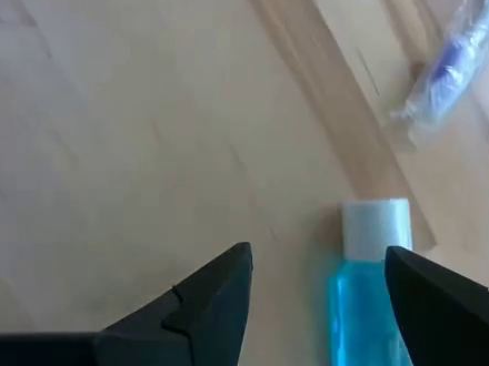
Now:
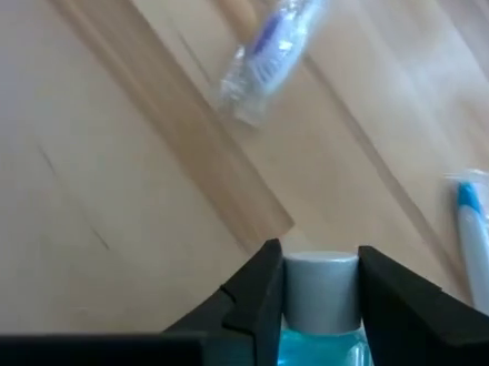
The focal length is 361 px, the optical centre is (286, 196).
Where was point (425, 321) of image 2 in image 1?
on the gripper
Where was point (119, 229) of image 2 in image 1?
[291, 228]
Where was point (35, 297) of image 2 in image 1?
hidden
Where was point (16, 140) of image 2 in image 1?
[217, 137]
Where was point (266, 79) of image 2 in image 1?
[438, 103]
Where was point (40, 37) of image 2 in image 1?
[245, 44]
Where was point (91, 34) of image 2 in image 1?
[286, 45]
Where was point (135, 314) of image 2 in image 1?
[295, 308]
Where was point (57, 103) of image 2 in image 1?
[253, 107]
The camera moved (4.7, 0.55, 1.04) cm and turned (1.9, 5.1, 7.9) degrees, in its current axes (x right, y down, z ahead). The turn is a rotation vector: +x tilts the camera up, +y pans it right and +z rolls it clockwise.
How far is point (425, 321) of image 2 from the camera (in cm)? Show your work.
In image 1: it moves with the camera, so can't triangulate
Estimated depth: about 6.3 cm
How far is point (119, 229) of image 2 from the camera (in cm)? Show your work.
In image 1: (291, 228)
Lens distortion: small
Corrected for the turn = (291, 228) rotated by (-1.9, -5.1, -7.9) degrees = (264, 241)
Shift in x = 264 - 119 = 145 px
Pixels from centre = 264 - 286 = -22 px
Depth = (focal length * move right - pixels from centre * move ahead) / shift = (361 * 4.7 - (-22) * 1.04) / 145 = (1696.7 - (-22.88)) / 145 = 1719.58 / 145 = 11.9 cm
